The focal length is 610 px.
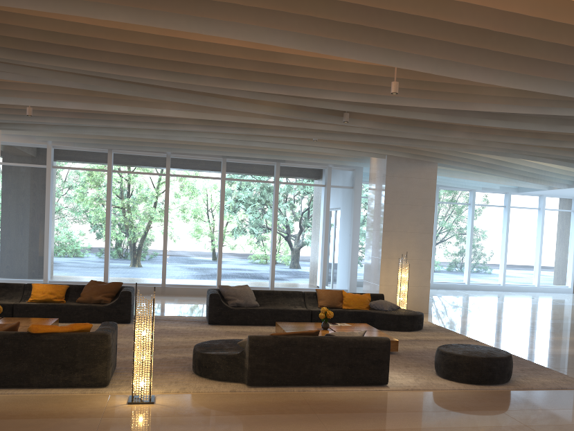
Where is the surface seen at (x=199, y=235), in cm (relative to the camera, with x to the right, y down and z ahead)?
(-223, 53, 1587)

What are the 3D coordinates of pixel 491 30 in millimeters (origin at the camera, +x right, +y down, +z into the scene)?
(1919, -1728, 5804)

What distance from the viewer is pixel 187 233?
51.9 ft

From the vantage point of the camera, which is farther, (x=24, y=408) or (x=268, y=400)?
(x=268, y=400)

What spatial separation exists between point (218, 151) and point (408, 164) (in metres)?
4.59

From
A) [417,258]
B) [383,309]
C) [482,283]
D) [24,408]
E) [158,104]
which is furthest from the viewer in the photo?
[482,283]

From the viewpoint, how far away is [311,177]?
16.4 m

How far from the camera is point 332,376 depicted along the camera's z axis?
22.6 feet

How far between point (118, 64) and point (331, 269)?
396 inches

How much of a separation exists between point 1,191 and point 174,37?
9.77 meters

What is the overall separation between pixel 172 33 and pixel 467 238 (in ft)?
53.9

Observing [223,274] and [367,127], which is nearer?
[367,127]

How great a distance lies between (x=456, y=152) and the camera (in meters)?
14.0

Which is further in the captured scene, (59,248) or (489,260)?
(489,260)

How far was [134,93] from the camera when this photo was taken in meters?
8.65

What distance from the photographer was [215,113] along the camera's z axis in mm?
10105

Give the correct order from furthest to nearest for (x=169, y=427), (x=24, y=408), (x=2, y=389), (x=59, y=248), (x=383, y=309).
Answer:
1. (x=59, y=248)
2. (x=383, y=309)
3. (x=2, y=389)
4. (x=24, y=408)
5. (x=169, y=427)

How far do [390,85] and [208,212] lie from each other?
884 centimetres

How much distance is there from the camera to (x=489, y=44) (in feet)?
20.0

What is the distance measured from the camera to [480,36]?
19.9ft

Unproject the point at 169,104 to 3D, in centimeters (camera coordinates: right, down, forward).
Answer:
(-185, -173, 999)

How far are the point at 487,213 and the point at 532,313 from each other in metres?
6.97

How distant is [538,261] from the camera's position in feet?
70.9
